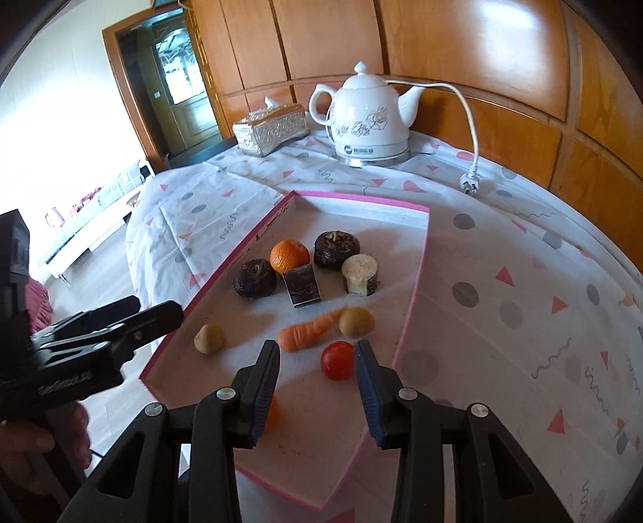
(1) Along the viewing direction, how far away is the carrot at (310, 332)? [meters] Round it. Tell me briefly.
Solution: Approximately 0.19 m.
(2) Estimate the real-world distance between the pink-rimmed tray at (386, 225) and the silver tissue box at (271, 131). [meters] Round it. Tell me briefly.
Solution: It's about 0.43 m.
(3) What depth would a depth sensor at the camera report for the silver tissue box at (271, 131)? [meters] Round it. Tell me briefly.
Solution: It's 0.52 m away.
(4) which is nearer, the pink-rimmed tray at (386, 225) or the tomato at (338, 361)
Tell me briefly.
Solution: The tomato is in front.
